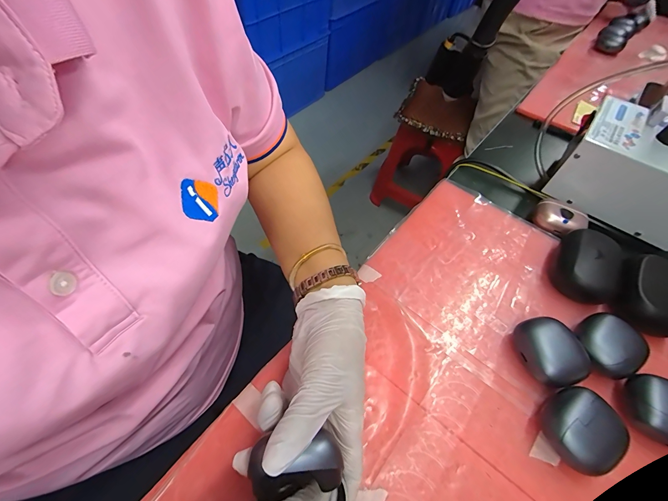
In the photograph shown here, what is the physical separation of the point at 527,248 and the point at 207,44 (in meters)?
0.372

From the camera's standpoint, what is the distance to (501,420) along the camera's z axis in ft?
0.827

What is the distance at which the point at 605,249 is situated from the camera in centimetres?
31.7

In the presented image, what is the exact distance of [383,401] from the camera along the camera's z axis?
10.06 inches

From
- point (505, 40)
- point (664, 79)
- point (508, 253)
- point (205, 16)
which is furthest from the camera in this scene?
point (505, 40)

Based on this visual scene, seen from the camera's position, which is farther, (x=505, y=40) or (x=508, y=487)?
(x=505, y=40)

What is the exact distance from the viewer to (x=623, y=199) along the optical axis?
0.355 meters

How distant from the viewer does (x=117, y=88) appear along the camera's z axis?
160mm

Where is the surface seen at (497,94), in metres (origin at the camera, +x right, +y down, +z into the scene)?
(0.455, -0.435, 0.855)

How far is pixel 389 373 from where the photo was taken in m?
0.269

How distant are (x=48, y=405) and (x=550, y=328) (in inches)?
13.95

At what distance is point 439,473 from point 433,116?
4.024 feet

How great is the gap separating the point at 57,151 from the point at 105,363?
0.115 meters

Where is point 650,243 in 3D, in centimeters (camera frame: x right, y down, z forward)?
(37.7, -0.8, 36.6)

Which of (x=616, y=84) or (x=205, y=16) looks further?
(x=616, y=84)

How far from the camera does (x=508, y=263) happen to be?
0.342 metres

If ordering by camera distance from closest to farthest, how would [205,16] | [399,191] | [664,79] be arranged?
[205,16]
[664,79]
[399,191]

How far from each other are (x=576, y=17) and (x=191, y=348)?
102.8cm

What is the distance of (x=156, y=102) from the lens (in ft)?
0.572

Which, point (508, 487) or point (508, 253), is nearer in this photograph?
point (508, 487)

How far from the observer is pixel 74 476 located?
0.850ft

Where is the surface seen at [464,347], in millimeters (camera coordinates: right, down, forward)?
(121, 90, 285)

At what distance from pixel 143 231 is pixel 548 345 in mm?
321
